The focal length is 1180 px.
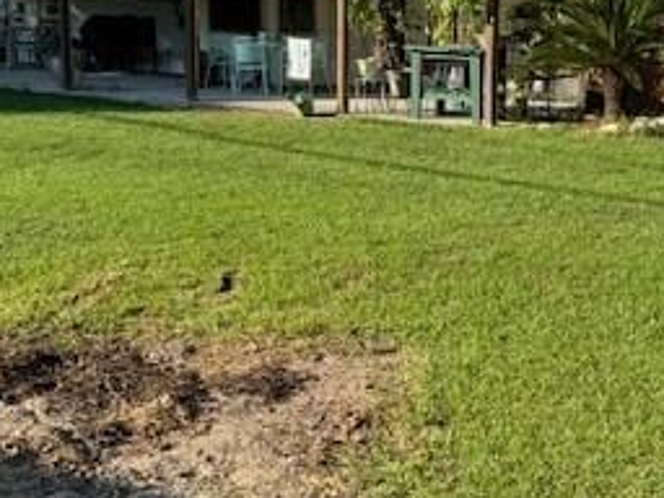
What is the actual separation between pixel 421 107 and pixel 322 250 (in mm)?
7146

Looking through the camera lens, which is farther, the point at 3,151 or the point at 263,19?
the point at 263,19

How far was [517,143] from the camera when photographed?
1067 centimetres

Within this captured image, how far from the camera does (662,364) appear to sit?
4613mm

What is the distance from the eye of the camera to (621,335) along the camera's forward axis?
196 inches

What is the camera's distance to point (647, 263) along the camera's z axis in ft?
20.0

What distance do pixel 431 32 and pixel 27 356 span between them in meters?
9.82

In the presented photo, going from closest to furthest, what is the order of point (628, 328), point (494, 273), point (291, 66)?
point (628, 328) < point (494, 273) < point (291, 66)

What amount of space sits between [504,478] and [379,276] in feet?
7.69

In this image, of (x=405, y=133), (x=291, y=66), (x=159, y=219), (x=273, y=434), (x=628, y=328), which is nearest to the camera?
(x=273, y=434)

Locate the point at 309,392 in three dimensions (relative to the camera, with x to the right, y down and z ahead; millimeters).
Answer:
(-77, 535, 4488)

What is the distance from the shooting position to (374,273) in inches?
236

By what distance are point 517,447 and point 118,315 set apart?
2239 millimetres

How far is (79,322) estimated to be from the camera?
535 cm

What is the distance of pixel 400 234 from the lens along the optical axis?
6.79 metres

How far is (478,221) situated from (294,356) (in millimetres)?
2570

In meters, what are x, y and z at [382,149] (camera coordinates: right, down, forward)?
(0.45, -0.88, 10.33)

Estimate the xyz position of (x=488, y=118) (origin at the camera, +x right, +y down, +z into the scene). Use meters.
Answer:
(1.67, -1.40, 12.45)

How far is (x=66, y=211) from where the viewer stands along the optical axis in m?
7.48

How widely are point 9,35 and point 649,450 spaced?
55.2 ft

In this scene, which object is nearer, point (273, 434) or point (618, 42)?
point (273, 434)

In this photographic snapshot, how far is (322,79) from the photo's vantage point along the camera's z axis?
16.3 m
